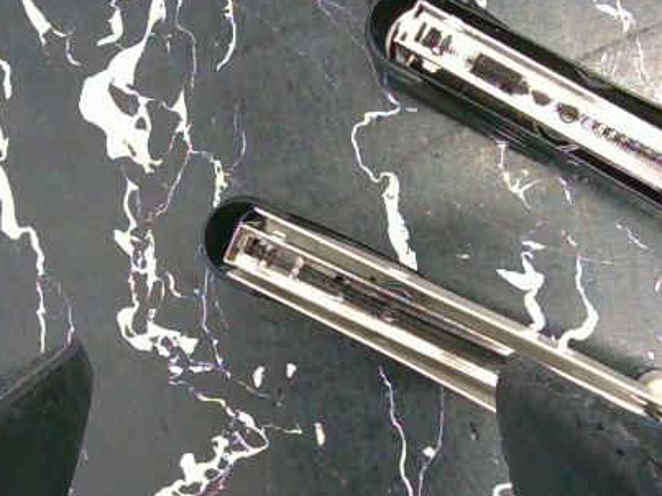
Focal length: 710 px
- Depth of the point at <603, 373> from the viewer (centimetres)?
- Its depth is about 21.4 centimetres.
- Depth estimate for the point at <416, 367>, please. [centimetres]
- 22.5 centimetres or so.
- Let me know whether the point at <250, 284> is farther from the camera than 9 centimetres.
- yep
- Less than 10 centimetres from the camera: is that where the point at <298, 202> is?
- nope
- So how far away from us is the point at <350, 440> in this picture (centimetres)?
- Close to 23.8 centimetres.
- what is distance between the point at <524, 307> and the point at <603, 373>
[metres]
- Estimated: 0.030 metres.
